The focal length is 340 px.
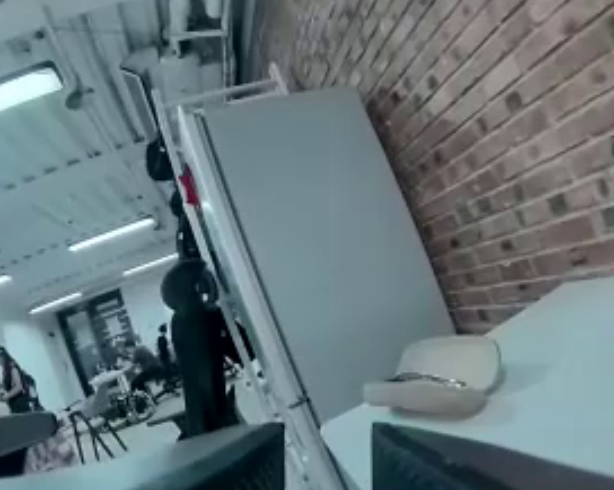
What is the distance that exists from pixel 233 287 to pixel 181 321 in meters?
0.182

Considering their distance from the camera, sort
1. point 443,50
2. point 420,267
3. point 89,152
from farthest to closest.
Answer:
point 89,152 > point 420,267 > point 443,50

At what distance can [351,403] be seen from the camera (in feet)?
2.695

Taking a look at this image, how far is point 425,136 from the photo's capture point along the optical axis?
0.908 metres

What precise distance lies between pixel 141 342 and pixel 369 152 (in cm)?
367.8

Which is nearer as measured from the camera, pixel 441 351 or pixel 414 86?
pixel 441 351

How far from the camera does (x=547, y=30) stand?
488 millimetres

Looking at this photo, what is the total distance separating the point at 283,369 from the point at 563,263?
684mm

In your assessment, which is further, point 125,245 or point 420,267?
point 125,245

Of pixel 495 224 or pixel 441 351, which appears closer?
pixel 441 351

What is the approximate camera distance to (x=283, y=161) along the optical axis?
36.09 inches

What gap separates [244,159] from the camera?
2.932 feet

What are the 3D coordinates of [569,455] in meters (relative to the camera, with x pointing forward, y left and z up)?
(0.199, -0.209, -0.166)

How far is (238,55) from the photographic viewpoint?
2.334 m

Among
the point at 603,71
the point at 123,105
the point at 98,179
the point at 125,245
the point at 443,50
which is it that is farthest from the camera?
the point at 125,245

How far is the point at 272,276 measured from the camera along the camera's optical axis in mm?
845

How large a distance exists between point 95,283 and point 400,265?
12.908 ft

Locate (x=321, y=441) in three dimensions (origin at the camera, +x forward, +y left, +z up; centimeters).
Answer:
(78.0, -3.3, -49.4)

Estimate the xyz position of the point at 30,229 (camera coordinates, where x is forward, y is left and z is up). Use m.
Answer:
(3.375, 3.194, 0.213)

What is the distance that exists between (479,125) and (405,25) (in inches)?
14.10

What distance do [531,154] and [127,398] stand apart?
4635 mm

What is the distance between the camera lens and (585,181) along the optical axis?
0.522 meters

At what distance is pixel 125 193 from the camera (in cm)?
377.6
